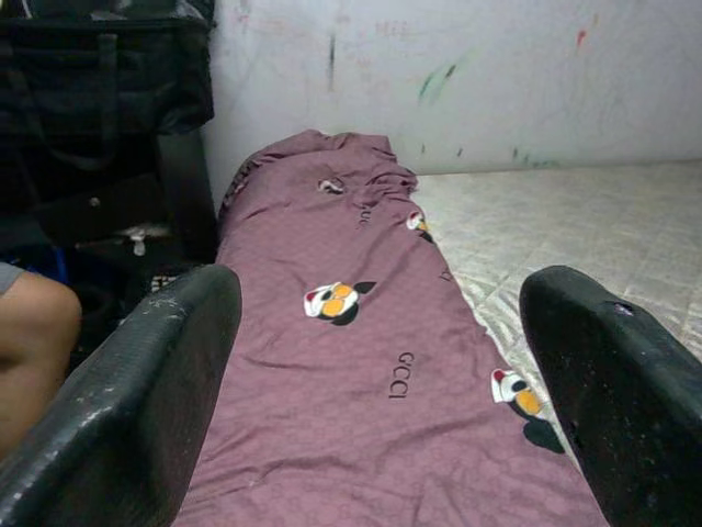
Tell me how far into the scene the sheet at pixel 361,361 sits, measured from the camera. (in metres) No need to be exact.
0.63 metres
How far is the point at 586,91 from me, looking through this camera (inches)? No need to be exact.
53 inches
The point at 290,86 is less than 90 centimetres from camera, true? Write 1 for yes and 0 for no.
0
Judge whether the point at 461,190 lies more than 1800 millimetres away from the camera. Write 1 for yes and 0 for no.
0
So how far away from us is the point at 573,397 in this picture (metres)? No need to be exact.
0.08 metres
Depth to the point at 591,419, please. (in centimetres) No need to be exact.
7 centimetres
